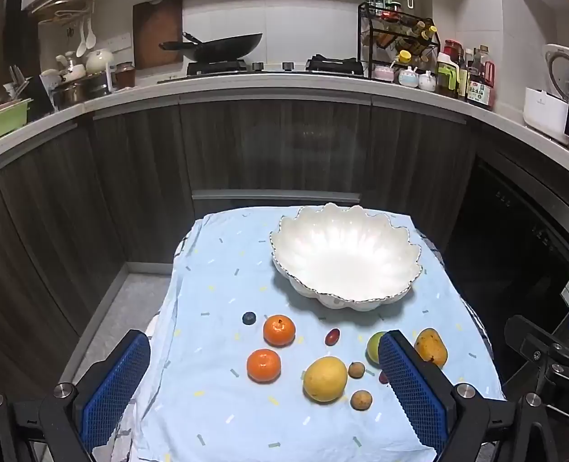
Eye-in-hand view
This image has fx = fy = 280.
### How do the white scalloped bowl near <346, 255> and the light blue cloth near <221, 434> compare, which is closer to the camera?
the light blue cloth

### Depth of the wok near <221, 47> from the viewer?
~32.6 inches

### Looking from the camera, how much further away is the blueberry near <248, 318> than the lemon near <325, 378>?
~4.7 inches

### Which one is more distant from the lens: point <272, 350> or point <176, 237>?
point <176, 237>

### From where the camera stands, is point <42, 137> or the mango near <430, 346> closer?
the mango near <430, 346>

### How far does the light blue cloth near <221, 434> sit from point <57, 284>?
~29.8 inches

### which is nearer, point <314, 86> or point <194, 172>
point <314, 86>

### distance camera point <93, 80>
~38.2 inches

